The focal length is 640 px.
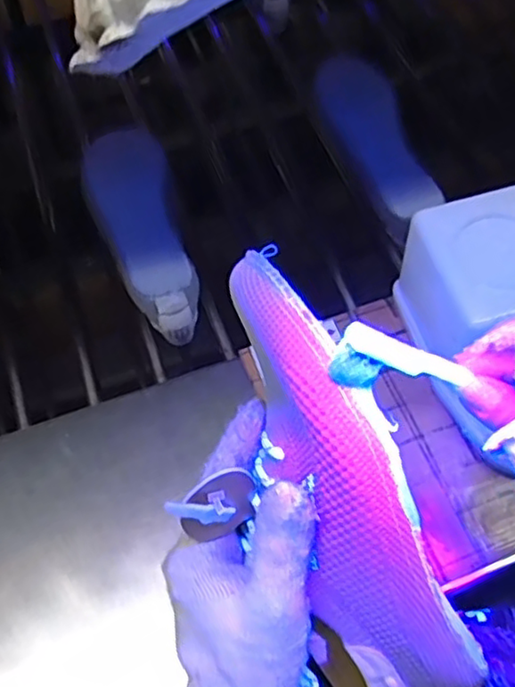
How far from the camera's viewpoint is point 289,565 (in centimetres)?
27.0

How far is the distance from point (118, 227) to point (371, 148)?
26.4cm

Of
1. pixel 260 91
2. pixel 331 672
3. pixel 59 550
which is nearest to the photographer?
pixel 331 672

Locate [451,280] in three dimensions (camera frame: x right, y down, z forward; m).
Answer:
(0.133, -0.043, 0.439)

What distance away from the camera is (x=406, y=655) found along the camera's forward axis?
0.29 meters

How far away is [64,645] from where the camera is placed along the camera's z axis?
0.44 m

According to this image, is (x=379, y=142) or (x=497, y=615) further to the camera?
(x=379, y=142)

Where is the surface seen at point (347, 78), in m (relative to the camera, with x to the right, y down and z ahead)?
(0.094, -0.271, 0.681)

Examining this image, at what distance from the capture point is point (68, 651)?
0.44 m

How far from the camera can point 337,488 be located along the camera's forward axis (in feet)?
0.87

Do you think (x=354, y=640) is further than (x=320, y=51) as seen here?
No

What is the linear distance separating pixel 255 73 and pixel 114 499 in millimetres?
572

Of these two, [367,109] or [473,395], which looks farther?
[367,109]

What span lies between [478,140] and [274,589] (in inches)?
26.31

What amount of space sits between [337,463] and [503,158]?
0.63 metres

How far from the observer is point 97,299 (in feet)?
3.13

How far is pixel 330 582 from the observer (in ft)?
0.95

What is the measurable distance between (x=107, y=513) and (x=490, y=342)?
1.049 ft

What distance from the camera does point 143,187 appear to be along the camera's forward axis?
649 millimetres

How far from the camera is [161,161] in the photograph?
67.6 cm

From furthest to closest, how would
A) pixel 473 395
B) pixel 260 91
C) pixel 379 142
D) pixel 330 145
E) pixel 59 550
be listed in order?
pixel 260 91 → pixel 330 145 → pixel 379 142 → pixel 59 550 → pixel 473 395

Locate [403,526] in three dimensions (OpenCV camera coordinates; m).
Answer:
(0.062, 0.078, 0.267)

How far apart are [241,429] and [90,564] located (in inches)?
9.12
